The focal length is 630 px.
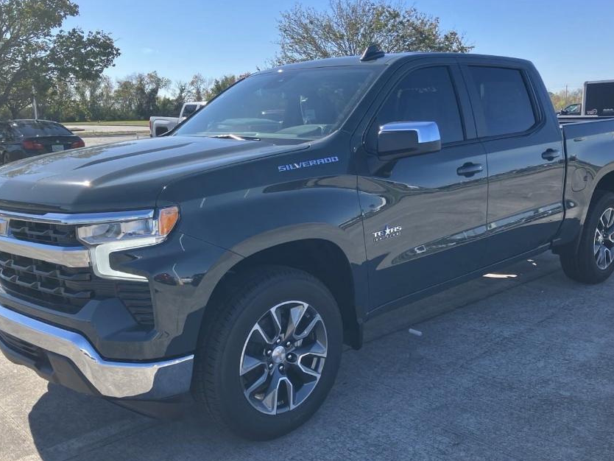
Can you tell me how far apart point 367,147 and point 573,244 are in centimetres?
289

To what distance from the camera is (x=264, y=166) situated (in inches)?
120

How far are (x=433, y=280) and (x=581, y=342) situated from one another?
4.16ft

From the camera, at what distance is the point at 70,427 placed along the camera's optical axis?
341cm

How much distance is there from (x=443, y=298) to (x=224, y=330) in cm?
309

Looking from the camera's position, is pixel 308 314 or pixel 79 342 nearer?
pixel 79 342

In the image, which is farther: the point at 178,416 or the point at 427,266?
the point at 427,266

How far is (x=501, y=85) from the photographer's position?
15.6 feet

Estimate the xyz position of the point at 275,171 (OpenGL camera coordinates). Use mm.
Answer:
(-153, 287, -3083)

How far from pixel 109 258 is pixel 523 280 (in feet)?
14.6

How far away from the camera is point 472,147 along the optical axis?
13.7 feet

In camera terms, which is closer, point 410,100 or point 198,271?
point 198,271

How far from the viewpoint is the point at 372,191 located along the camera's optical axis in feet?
11.5

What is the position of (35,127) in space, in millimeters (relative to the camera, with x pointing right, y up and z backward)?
(-7212, 2747, -16820)

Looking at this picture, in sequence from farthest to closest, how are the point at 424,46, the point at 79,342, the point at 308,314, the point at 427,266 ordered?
the point at 424,46 > the point at 427,266 > the point at 308,314 > the point at 79,342

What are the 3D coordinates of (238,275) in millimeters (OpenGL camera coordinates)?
(-334, -219, -3072)

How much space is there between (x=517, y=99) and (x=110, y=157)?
3098 mm

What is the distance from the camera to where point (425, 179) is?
12.5ft

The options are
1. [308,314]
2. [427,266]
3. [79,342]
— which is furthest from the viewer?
[427,266]

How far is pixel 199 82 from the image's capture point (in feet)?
227

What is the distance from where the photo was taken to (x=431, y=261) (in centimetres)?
394

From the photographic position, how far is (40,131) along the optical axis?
16.6 metres

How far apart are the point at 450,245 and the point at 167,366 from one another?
6.84 feet
